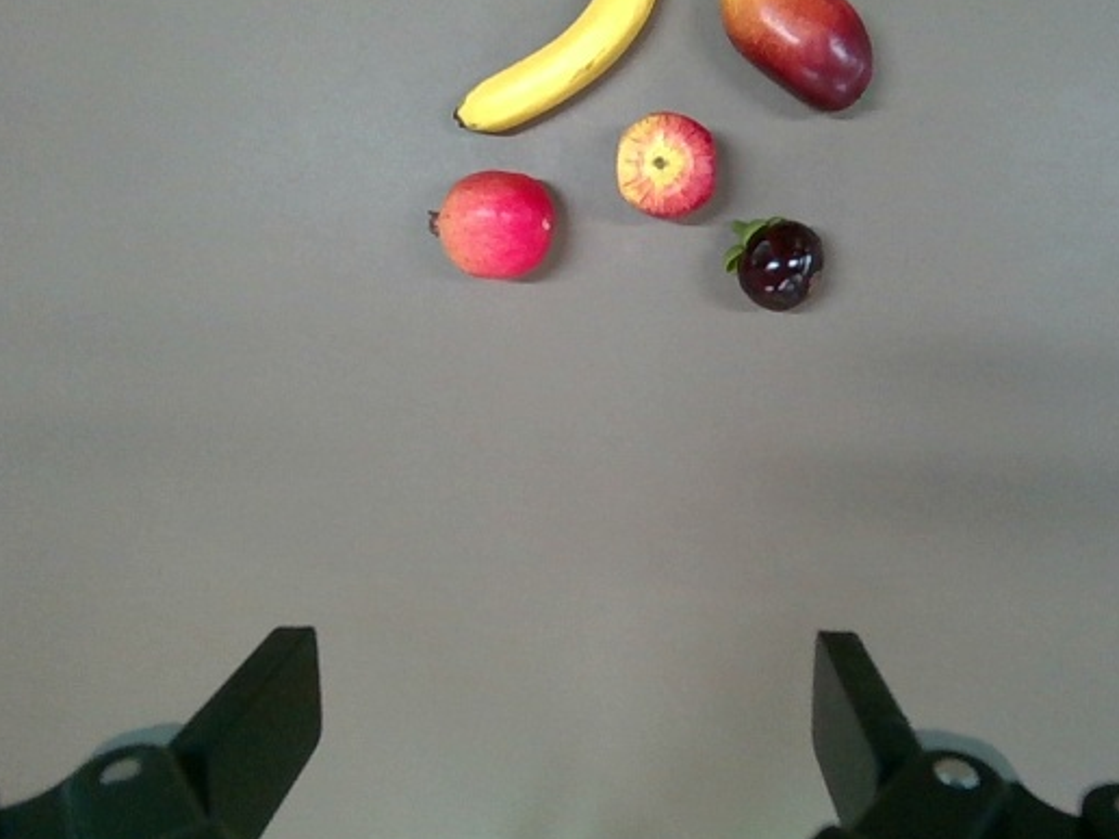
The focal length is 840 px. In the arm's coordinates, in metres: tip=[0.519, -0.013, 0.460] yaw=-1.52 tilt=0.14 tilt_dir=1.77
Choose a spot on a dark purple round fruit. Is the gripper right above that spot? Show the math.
Dark purple round fruit: pixel (779, 263)
Where the gripper would land: (690, 371)
Offset right in the picture ≈ 0.062 m
Offset up in the picture ≈ 0.079 m
Picture right, in the arm's axes = (cos(yaw), sin(yaw)) = (cos(-1.52), sin(-1.52)) = (0.051, -0.999)
Picture up, in the arm's axes = (-sin(yaw), cos(yaw)) = (0.999, 0.051)
Move = offset right × picture right + offset up × picture up = 0.062 × (0.051, -0.999) + 0.079 × (0.999, 0.051) = (0.082, -0.058) m
New position = tip + move = (0.519, -0.013) + (0.082, -0.058) = (0.601, -0.071) m
Length of the move = √(0.082² + (-0.058)²) = 0.100 m
Lined up (within 0.02 m)? 0.100 ≥ 0.02, so no
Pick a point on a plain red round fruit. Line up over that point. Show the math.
Plain red round fruit: pixel (495, 224)
Where the gripper would land: (690, 371)
Offset right in the picture ≈ -0.124 m
Offset up in the picture ≈ 0.108 m
Picture right, in the arm's axes = (cos(yaw), sin(yaw)) = (cos(-1.52), sin(-1.52)) = (0.051, -0.999)
Picture up, in the arm's axes = (-sin(yaw), cos(yaw)) = (0.999, 0.051)
Move = offset right × picture right + offset up × picture up = -0.124 × (0.051, -0.999) + 0.108 × (0.999, 0.051) = (0.102, 0.129) m
New position = tip + move = (0.519, -0.013) + (0.102, 0.129) = (0.621, 0.116) m
Length of the move = √(0.102² + 0.129²) = 0.164 m
Lined up before moving (within 0.02 m)? 0.164 ≥ 0.02, so no
